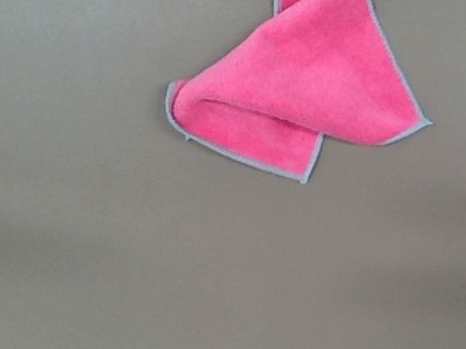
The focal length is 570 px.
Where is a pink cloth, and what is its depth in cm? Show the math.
Location: (314, 74)
Endpoints: (174, 126), (380, 28)
Apparent span = √((380 - 174)² + (126 - 28)²) = 228 px
Real span ≈ 21.3 cm
Depth = focal length · real span / apparent span = 570 · 21.3 / 228 = 53.2 cm
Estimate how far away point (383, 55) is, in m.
0.532
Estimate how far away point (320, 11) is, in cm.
51.3
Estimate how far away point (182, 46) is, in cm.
53.4
